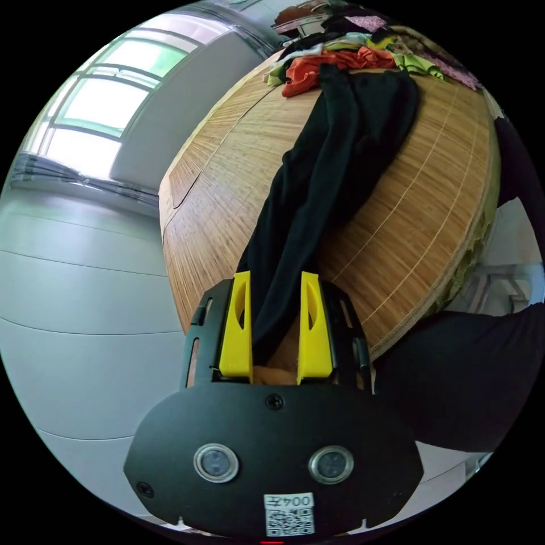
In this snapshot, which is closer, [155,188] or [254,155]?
[254,155]

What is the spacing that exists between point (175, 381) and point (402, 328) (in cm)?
111.8

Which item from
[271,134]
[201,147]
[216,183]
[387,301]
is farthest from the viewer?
[201,147]

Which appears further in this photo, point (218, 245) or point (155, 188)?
point (155, 188)

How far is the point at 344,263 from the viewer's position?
21.4cm

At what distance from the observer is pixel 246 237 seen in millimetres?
343

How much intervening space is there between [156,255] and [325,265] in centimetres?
178.8

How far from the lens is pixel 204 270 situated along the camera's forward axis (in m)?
0.41

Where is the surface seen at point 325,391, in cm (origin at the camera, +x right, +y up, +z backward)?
(1.9, -4.2, -4.8)

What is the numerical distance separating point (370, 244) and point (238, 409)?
0.23 meters

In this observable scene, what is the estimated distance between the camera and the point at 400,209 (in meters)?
0.17

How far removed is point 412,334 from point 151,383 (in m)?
1.13

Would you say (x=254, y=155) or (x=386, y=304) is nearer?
(x=386, y=304)

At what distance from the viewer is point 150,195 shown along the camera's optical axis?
5.024ft

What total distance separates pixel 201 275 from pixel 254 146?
16.09 inches

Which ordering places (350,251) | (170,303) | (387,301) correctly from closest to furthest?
(387,301)
(350,251)
(170,303)

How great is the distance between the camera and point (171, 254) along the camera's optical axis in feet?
1.78

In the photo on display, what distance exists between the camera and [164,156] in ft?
4.34

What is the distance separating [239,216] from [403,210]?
33.5 cm

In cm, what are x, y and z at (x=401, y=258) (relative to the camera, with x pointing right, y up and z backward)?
(16.9, 2.4, -17.0)

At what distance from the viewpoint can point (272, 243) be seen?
0.26 meters

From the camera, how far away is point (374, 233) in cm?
19.4

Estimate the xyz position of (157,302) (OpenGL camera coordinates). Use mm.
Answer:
(-928, -208, -1070)
